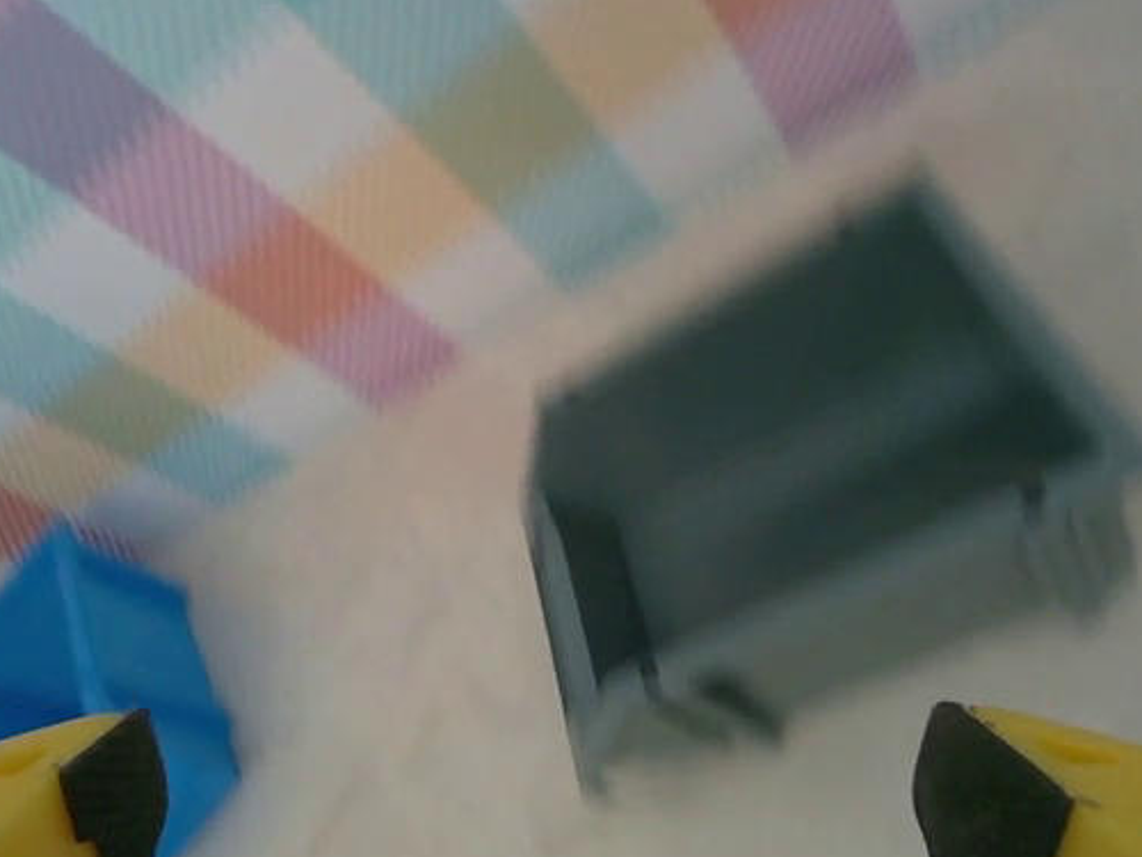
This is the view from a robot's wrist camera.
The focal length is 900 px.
(1) I need the width of the grey bin seen at 862,462. In cm, please. Digits only.
Solution: 17
(2) How far does the camera sit from the blue bin seen at 85,634, in cm? Digits only.
Solution: 57
